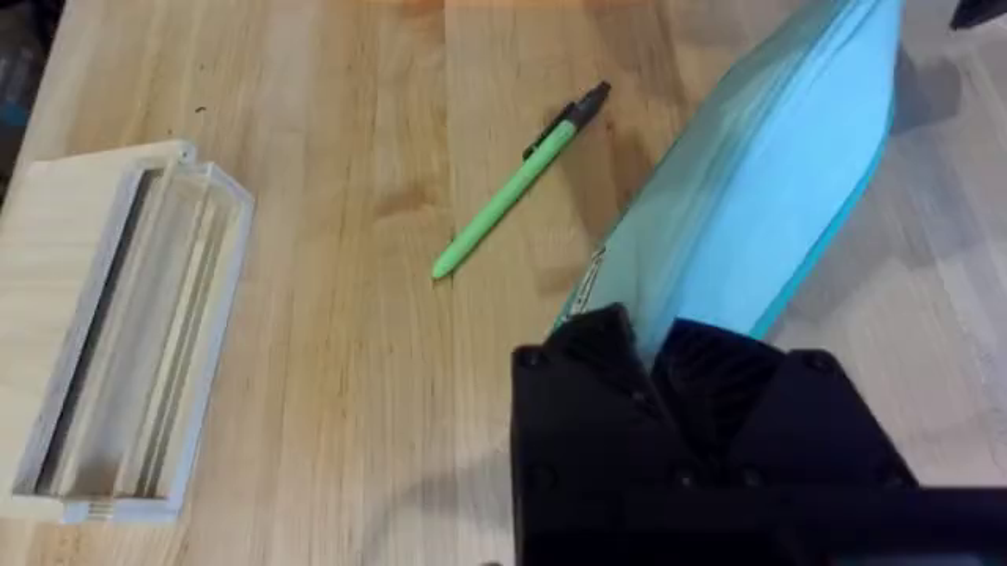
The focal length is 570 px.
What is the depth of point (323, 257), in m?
0.329
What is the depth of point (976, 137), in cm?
27.9
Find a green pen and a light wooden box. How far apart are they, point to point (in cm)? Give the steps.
Green pen: pixel (578, 112), depth ≈ 31.9 cm
Light wooden box: pixel (128, 219), depth ≈ 29.8 cm
Offset in the image plane ≈ 24.5 cm
Depth offset = 31.9 - 29.8 = 2.1 cm
Straight-line distance = √(offset in the image plane² + depth offset²) = √(24.5² + 2.1²) = 24.6 cm
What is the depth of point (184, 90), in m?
0.407
